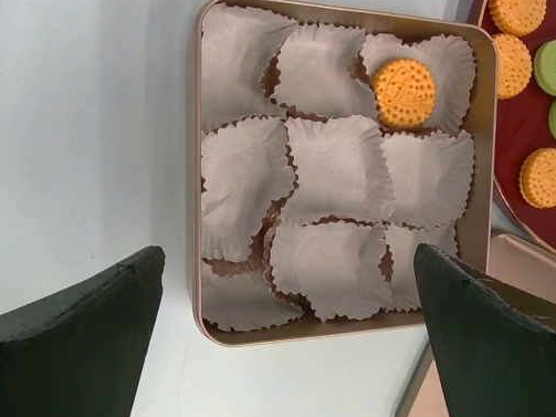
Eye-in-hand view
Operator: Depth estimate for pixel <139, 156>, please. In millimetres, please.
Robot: ~260mm.
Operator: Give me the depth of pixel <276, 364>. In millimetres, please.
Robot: ~298mm.
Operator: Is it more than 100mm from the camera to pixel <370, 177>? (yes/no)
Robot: Yes.
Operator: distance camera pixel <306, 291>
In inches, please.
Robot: ~10.7in.
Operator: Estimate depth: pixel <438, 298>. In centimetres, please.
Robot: ~12.6cm.
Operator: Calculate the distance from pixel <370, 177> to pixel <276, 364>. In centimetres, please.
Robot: ~14.3cm.
